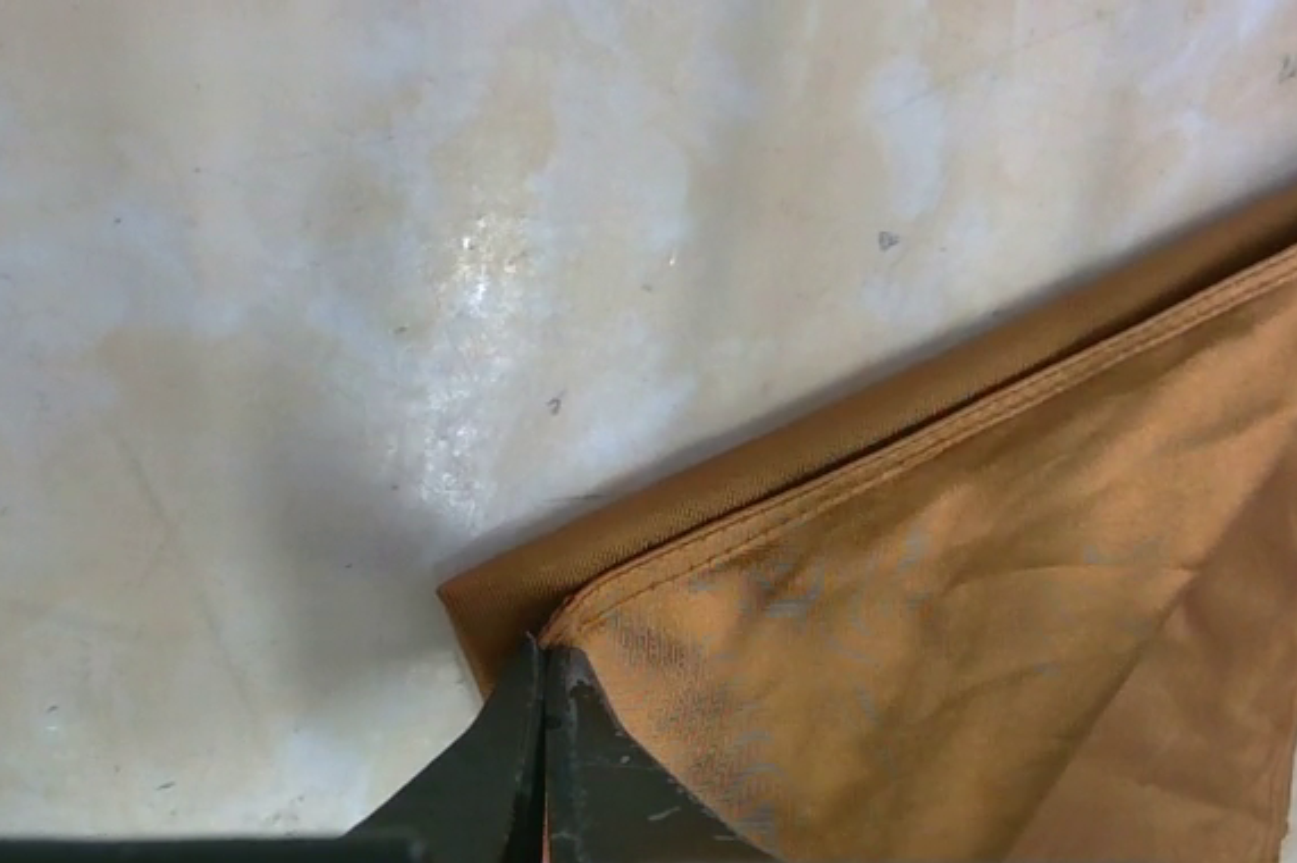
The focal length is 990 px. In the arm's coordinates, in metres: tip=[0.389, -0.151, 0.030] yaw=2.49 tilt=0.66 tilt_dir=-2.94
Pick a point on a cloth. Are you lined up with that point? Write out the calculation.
Cloth: pixel (952, 623)
Going straight down, the gripper lands at: (522, 645)
Offset right in the picture: about 0.102 m
Offset up in the picture: about -0.019 m (measured parallel to the ground, though from here the point appears above the landing spot)
Picture right, in the arm's axes = (cos(yaw), sin(yaw)) = (cos(2.49), sin(2.49)) = (-0.795, 0.606)
Picture up, in the arm's axes = (-sin(yaw), cos(yaw)) = (-0.606, -0.795)
Move = offset right * picture right + offset up * picture up = 0.102 * (-0.795, 0.606) + (-0.019) * (-0.606, -0.795) = (-0.070, 0.077) m
Goal = tip + move = (0.389, -0.151) + (-0.070, 0.077) = (0.319, -0.074) m
Length of the move = sqrt((-0.070)^2 + 0.077^2) = 0.104 m
Lined up (within 0.02 m)? 0.104 >= 0.02, so no
